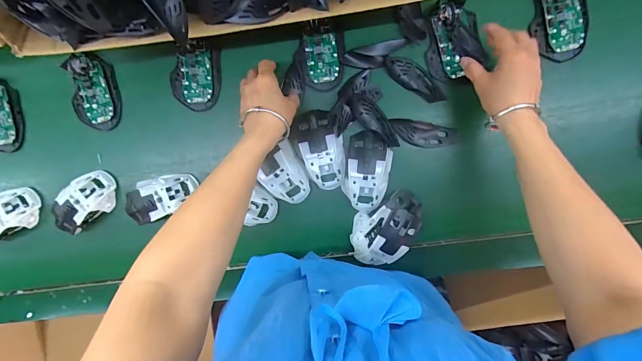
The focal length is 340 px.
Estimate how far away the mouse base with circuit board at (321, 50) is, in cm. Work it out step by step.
Endpoints: (319, 19), (326, 91)
Physical size ~ 10.6 cm
Apparent size = sqrt((326 - 319)**2 + (91 - 19)**2) = 72 px
Distance = focal length * physical size / apparent size = 340 * 10.6 / 72 = 50.1 cm
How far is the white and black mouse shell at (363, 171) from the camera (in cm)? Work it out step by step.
Endpoints: (374, 133), (359, 211)
Physical size ~ 11.7 cm
Apparent size = sqrt((374 - 359)**2 + (211 - 133)**2) = 79 px
Distance = focal length * physical size / apparent size = 340 * 11.7 / 79 = 50.4 cm
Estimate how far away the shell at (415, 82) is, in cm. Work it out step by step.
Endpoints: (386, 57), (444, 100)
Physical size ~ 10.3 cm
Apparent size = sqrt((444 - 386)**2 + (100 - 57)**2) = 72 px
Distance = focal length * physical size / apparent size = 340 * 10.3 / 72 = 48.6 cm
